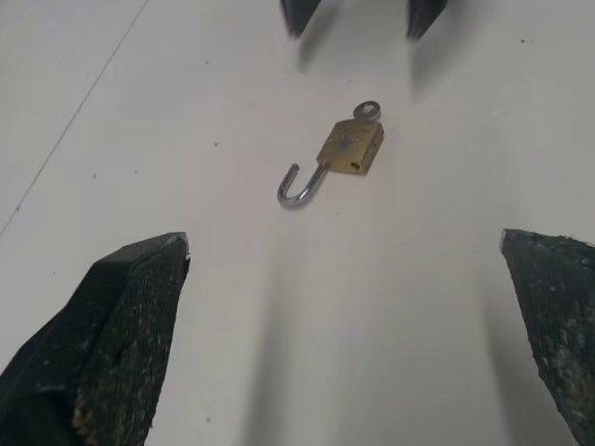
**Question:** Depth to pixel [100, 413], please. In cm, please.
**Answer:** Its depth is about 6.3 centimeters.

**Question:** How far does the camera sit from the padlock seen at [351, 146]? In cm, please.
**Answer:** It's roughly 19.5 centimeters from the lens.

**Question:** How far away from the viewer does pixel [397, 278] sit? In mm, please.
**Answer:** The depth is 162 millimeters.

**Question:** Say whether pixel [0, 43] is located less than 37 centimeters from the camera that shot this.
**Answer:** no

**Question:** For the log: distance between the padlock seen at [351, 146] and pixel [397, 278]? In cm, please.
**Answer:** Best guess: 6.2 centimeters.

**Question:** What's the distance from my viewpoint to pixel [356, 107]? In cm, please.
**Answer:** Roughly 21.5 centimeters from the viewpoint.

